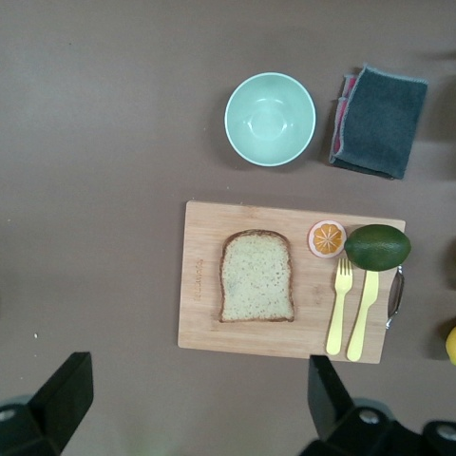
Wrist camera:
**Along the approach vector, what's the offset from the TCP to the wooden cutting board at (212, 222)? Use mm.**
398 mm from the fingertips.

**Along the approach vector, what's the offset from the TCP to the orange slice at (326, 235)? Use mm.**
390 mm from the fingertips.

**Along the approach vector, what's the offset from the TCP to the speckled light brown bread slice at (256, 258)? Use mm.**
378 mm from the fingertips.

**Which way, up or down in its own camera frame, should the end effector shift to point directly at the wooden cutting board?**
Move the hand up.

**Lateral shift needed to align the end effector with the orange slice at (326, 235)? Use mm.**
Estimate: 161 mm right.

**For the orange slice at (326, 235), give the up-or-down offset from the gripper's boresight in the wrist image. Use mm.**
The orange slice at (326, 235) is 6 mm up.

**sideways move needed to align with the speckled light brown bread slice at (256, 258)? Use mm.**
56 mm right, approximately.

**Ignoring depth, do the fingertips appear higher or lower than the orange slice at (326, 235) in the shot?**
The fingertips are lower in the shot.

